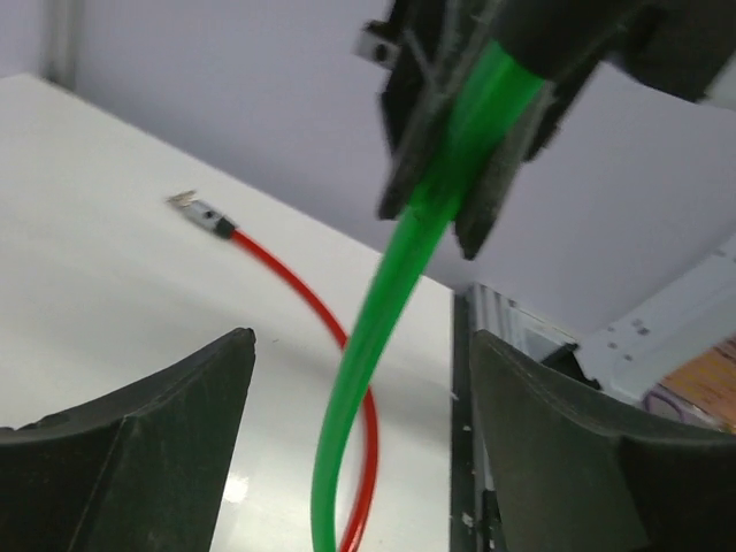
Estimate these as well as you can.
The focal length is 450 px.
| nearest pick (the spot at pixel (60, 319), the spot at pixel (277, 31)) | spot at pixel (60, 319) |
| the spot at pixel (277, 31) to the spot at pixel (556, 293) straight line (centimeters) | 60 |
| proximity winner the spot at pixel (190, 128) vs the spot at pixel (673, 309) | spot at pixel (673, 309) |
